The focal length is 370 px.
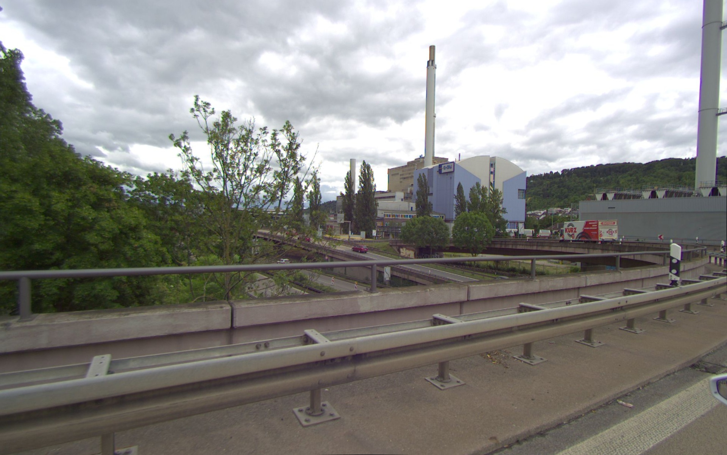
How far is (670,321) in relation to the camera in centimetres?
598

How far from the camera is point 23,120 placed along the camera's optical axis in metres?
37.2

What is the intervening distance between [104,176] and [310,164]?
41.7 ft

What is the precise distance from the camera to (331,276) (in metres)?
60.9

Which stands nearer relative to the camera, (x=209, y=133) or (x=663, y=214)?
(x=209, y=133)

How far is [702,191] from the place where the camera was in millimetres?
70984

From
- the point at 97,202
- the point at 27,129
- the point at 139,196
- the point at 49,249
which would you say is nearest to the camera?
the point at 49,249

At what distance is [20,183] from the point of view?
16505 millimetres

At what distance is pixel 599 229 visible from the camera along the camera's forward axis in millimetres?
46982

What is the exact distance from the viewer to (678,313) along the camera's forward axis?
22.3ft

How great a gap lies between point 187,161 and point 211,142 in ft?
3.43

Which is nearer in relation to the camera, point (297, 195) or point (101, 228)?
point (297, 195)

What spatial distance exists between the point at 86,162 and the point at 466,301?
1921 cm

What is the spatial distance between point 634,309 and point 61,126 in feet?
190

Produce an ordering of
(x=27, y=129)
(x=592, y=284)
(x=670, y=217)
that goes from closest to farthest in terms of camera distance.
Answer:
(x=592, y=284), (x=27, y=129), (x=670, y=217)

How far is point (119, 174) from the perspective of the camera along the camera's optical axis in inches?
756

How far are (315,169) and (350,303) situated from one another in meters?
34.1

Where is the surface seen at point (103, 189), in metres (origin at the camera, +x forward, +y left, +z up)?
(17.14, 12.08, 1.81)

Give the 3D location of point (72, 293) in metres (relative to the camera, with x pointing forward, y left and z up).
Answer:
(19.52, 15.41, -3.18)

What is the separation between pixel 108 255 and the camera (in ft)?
68.4

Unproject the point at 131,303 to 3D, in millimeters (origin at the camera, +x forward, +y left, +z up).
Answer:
(18614, 11736, -3534)

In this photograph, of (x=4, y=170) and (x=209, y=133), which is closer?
(x=209, y=133)

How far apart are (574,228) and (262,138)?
5208cm
